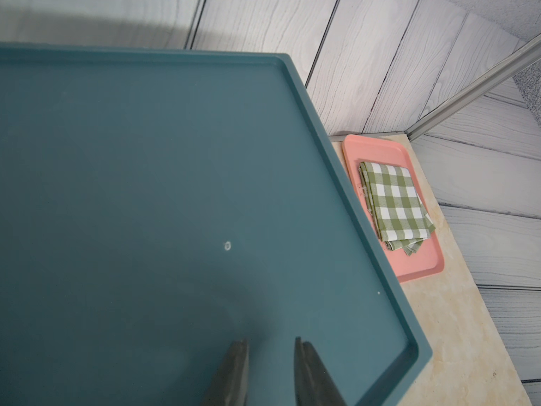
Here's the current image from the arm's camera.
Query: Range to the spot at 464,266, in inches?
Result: Somewhere near 22.8 in.
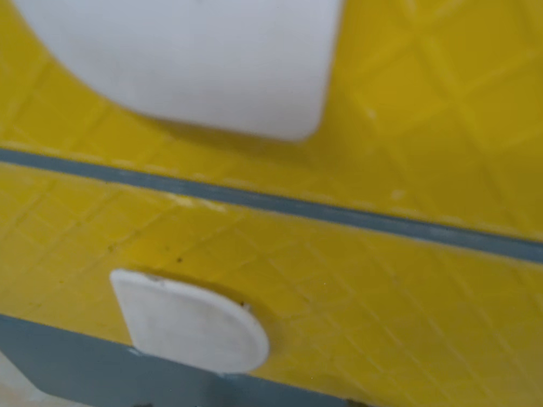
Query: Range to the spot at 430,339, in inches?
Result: Somewhere near 3.5 in.
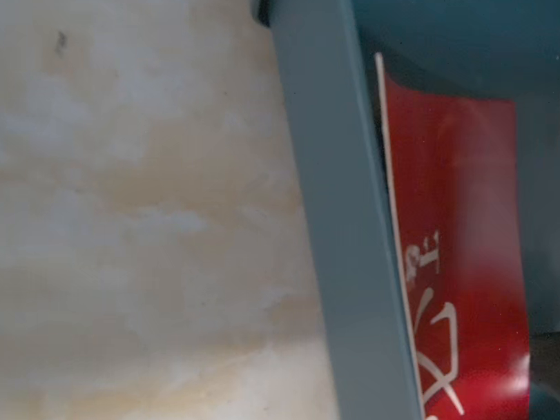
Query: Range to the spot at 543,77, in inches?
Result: Somewhere near 5.5 in.
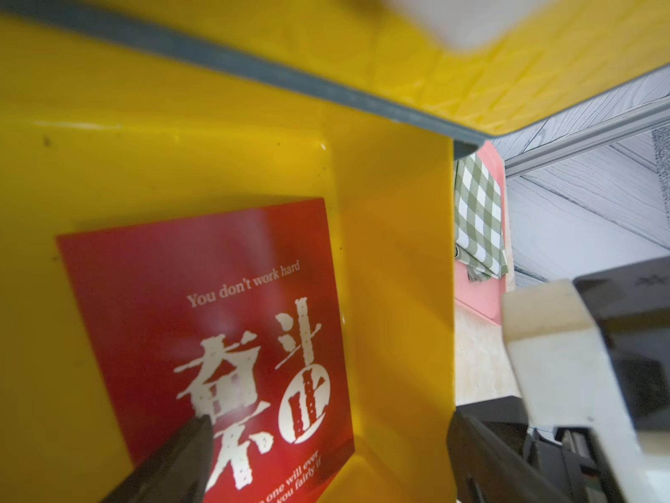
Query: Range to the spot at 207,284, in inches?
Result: Somewhere near 3.4 in.
